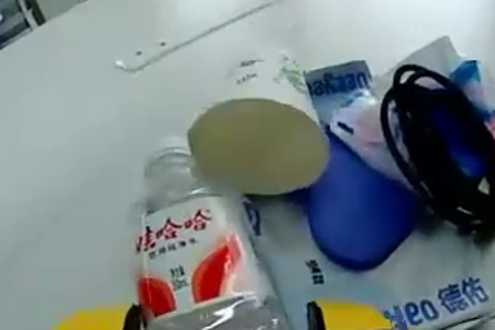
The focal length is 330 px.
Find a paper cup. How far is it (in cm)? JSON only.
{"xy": [259, 142], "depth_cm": 15.6}
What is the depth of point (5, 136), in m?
0.341
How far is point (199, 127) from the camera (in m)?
0.159
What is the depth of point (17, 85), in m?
0.453
